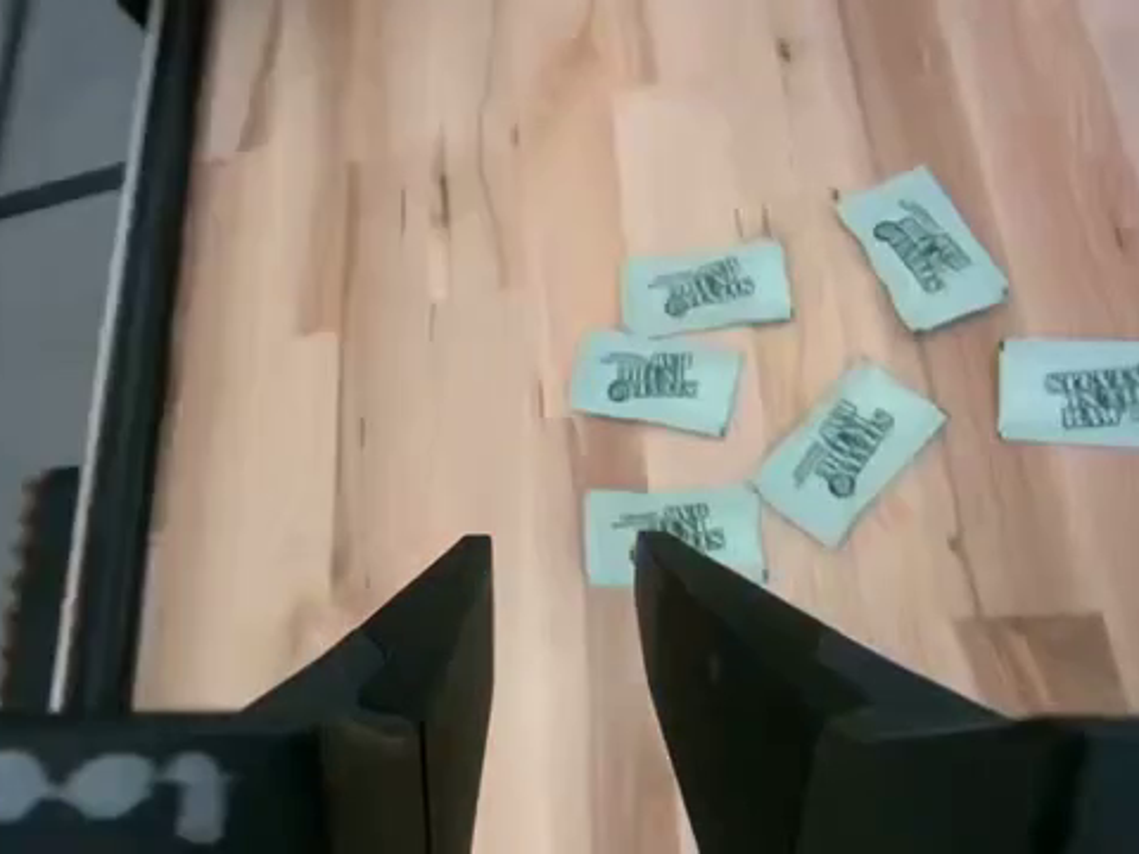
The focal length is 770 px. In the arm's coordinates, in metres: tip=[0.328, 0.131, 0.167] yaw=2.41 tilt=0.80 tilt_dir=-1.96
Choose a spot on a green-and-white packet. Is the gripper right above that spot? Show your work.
Green-and-white packet: pixel (936, 269)
Going straight down, the gripper lands at: (703, 672)
Offset right in the image ≈ 0.095 m
Offset up in the image ≈ 0.134 m
Image right, in the arm's axes = (cos(yaw), sin(yaw)) = (cos(2.41), sin(2.41)) = (-0.744, 0.668)
Image up, in the arm's axes = (-sin(yaw), cos(yaw)) = (-0.668, -0.744)
Move = offset right * image right + offset up * image up = 0.095 * (-0.744, 0.668) + 0.134 * (-0.668, -0.744) = (-0.160, -0.036) m
Goal = tip + move = (0.328, 0.131) + (-0.160, -0.036) = (0.168, 0.095) m
Length of the move = sqrt((-0.160)^2 + (-0.036)^2) = 0.164 m
Lined up (within 0.02 m)? 0.164 >= 0.02, so no
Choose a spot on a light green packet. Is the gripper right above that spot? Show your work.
Light green packet: pixel (1095, 392)
Going straight down, the gripper lands at: (703, 672)
Offset right in the image ≈ 0.132 m
Offset up in the image ≈ 0.081 m
Image right, in the arm's axes = (cos(yaw), sin(yaw)) = (cos(2.41), sin(2.41)) = (-0.744, 0.668)
Image up, in the arm's axes = (-sin(yaw), cos(yaw)) = (-0.668, -0.744)
Move = offset right * image right + offset up * image up = 0.132 * (-0.744, 0.668) + 0.081 * (-0.668, -0.744) = (-0.152, 0.028) m
Goal = tip + move = (0.328, 0.131) + (-0.152, 0.028) = (0.176, 0.159) m
Length of the move = sqrt((-0.152)^2 + 0.028^2) = 0.155 m
Lined up (within 0.02 m)? 0.155 >= 0.02, so no
